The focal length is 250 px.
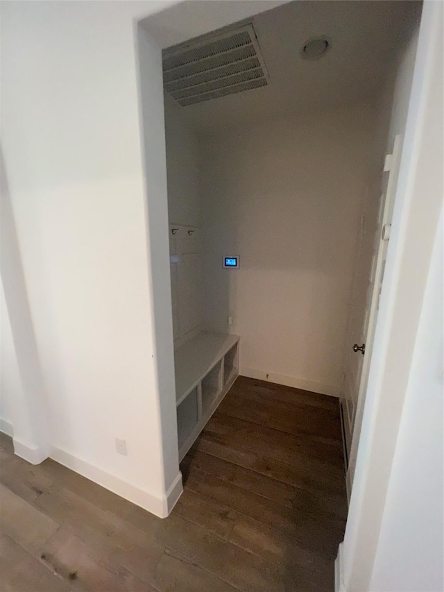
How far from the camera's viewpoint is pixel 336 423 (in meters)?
2.22

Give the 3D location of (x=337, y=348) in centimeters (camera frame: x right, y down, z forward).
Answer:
(112, 51, 246)

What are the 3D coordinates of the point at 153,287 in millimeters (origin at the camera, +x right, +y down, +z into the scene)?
(-318, -39, 1178)

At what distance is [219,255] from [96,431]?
1.90 meters

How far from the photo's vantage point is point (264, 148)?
2365mm

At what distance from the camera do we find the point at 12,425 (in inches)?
76.1

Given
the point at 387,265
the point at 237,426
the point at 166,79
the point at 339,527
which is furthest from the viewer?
the point at 237,426

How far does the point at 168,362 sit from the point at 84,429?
33.3 inches

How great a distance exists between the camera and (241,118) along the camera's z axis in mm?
2246

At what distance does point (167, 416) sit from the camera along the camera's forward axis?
1.41 m

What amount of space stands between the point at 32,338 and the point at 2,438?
1.10 meters

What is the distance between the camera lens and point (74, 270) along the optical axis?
4.42 feet

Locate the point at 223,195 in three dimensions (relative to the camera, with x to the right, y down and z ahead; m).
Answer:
(0.01, -1.04, 2.62)

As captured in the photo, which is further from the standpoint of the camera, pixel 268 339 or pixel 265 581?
pixel 268 339

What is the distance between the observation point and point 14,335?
5.28 ft

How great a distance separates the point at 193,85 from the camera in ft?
5.81

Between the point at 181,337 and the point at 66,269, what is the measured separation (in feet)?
4.71

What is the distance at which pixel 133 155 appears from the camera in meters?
1.05

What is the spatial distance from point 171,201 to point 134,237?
1.28 m

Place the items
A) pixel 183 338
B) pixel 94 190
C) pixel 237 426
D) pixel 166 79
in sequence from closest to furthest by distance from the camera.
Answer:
1. pixel 94 190
2. pixel 166 79
3. pixel 237 426
4. pixel 183 338

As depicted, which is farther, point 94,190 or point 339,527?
point 339,527

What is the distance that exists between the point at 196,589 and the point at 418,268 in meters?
1.64

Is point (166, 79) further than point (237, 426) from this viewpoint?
No
